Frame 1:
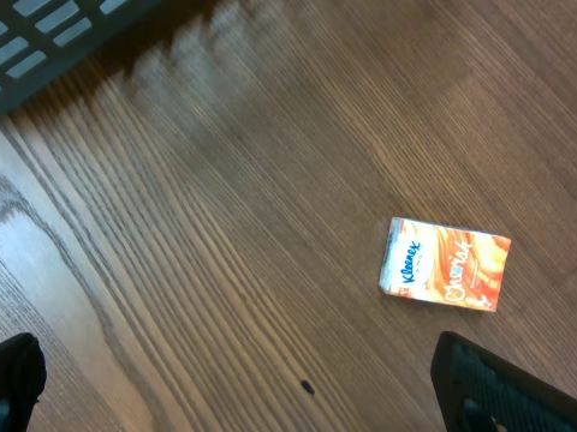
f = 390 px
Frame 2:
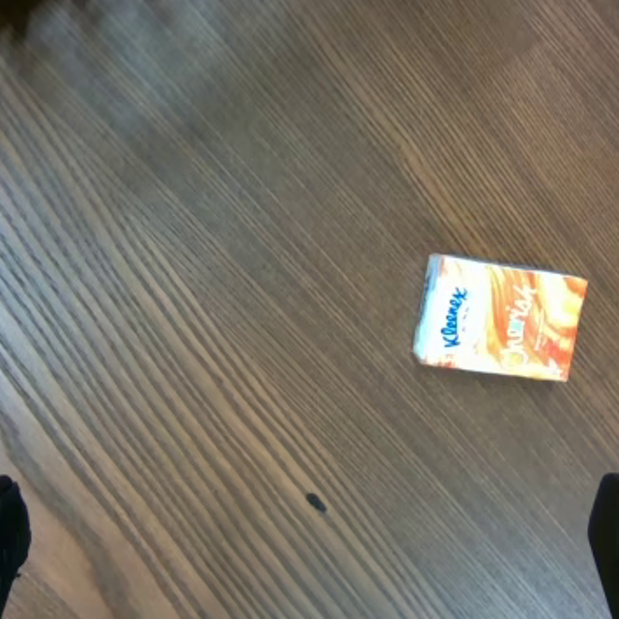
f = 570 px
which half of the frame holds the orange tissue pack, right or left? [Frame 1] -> right
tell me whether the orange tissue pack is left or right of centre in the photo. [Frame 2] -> right
